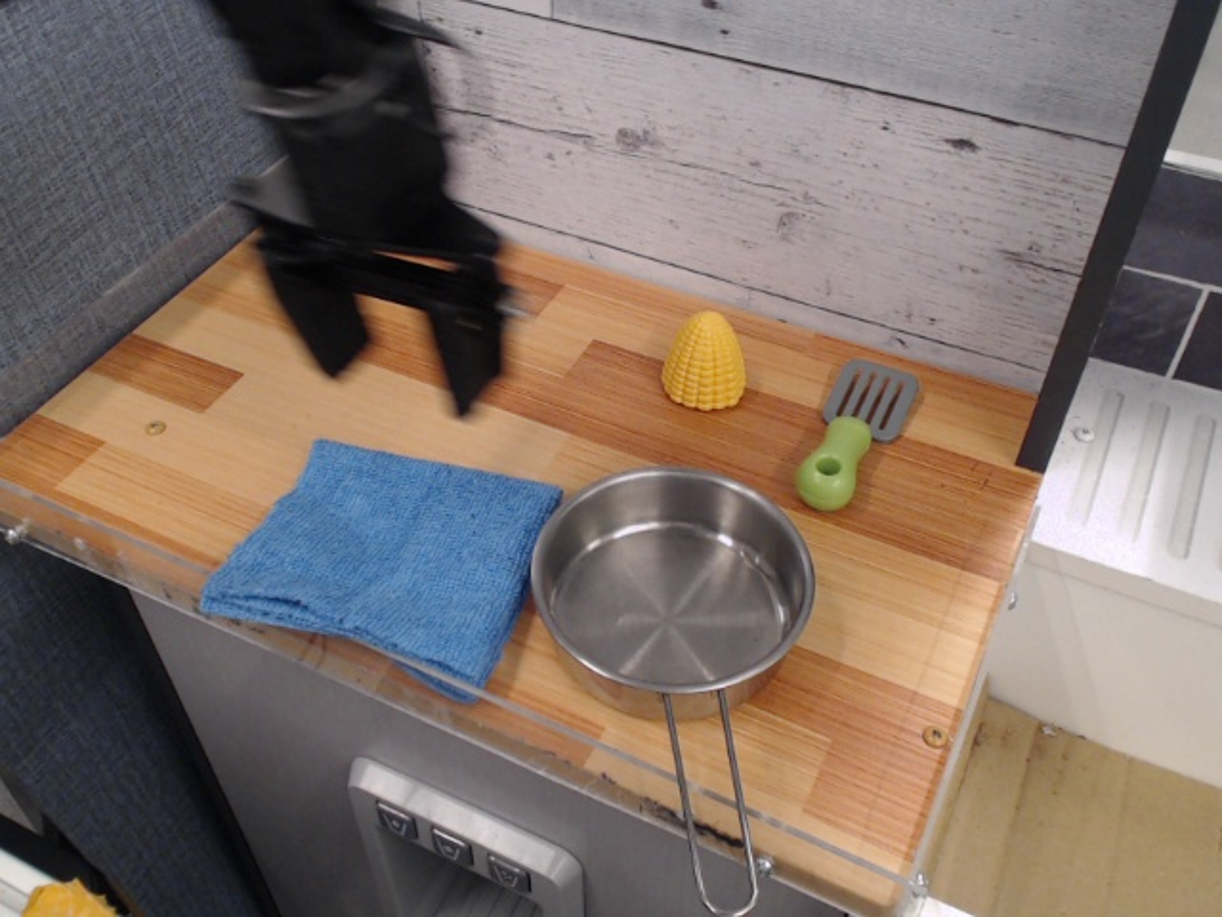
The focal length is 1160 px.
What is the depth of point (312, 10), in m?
0.30
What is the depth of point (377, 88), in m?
0.32
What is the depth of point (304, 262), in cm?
38.1
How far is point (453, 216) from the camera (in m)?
0.35
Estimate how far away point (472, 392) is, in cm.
37.6
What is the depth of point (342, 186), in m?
0.34
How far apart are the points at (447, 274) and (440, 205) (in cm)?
2.4
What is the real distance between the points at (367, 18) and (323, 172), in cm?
4.8
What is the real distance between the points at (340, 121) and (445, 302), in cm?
6.0
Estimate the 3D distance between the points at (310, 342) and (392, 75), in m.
0.11
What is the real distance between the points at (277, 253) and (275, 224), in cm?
1.2
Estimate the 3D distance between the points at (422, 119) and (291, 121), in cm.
4.7
